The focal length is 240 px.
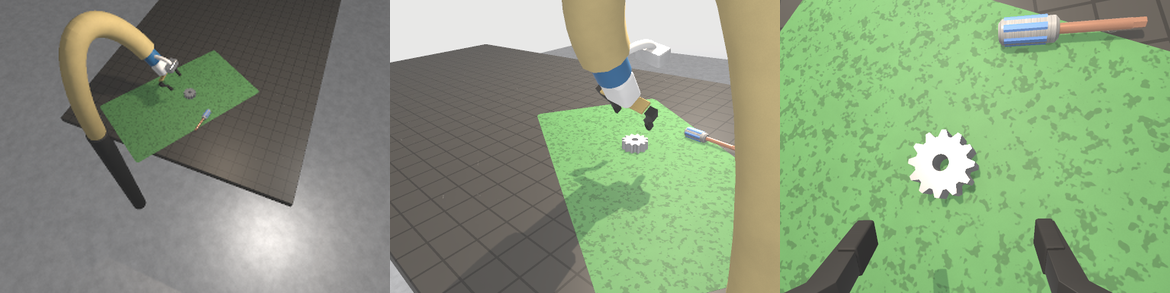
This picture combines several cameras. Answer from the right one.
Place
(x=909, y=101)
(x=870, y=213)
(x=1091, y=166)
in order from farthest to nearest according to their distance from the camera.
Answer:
(x=909, y=101) → (x=870, y=213) → (x=1091, y=166)

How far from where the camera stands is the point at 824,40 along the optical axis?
0.888 feet

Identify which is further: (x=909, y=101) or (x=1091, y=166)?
(x=909, y=101)

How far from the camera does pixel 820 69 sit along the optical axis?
26.1cm

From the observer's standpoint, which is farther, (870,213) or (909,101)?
(909,101)

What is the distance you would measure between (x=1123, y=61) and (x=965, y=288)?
0.221m

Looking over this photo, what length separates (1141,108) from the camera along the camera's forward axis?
0.617 ft

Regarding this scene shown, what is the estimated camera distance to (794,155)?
240 mm

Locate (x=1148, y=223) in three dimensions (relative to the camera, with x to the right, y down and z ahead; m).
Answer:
(0.122, 0.054, 0.168)

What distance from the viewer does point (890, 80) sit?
0.240 m

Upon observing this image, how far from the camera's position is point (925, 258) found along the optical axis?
0.191 metres

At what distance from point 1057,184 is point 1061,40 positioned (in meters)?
0.129

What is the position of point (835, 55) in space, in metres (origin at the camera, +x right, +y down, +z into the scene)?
(-0.152, -0.100, 0.262)

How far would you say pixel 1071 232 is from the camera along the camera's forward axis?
176 millimetres

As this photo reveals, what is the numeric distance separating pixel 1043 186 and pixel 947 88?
12.2cm

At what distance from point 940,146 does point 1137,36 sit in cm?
19.0

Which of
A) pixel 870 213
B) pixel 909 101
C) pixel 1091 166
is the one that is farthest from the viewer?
pixel 909 101

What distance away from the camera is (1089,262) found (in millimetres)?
169

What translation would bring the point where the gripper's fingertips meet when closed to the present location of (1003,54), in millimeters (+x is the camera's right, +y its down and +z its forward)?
(36, -122, 118)

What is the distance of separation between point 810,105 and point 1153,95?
1.048 feet

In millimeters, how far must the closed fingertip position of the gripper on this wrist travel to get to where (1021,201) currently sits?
95

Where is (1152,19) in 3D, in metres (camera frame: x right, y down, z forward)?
(0.151, -0.108, 0.204)

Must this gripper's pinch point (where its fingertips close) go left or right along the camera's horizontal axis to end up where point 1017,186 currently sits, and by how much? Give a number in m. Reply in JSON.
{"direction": "right", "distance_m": 0.043}

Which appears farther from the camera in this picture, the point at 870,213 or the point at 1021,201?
the point at 870,213

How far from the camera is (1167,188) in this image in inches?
6.75

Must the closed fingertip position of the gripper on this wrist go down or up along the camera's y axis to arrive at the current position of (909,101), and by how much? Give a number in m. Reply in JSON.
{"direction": "up", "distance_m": 0.081}

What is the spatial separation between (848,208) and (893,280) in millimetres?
75
